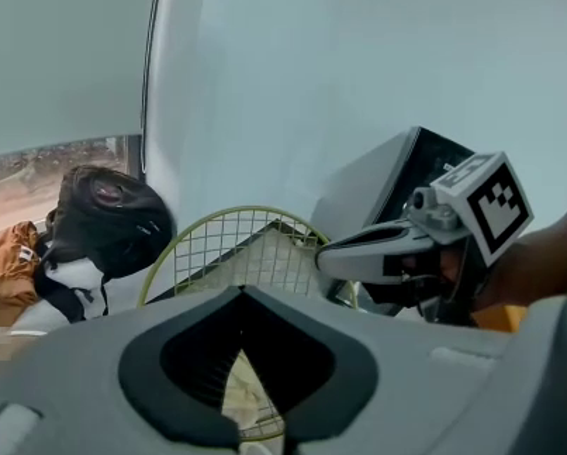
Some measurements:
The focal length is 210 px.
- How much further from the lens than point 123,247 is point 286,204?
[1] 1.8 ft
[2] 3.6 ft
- 2
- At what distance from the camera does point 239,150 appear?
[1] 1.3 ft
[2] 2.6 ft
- 2
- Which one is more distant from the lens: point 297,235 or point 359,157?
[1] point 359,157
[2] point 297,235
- 2
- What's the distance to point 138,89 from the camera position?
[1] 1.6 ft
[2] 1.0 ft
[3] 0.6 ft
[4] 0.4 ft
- 1
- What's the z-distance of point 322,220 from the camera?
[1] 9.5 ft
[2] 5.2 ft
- 2
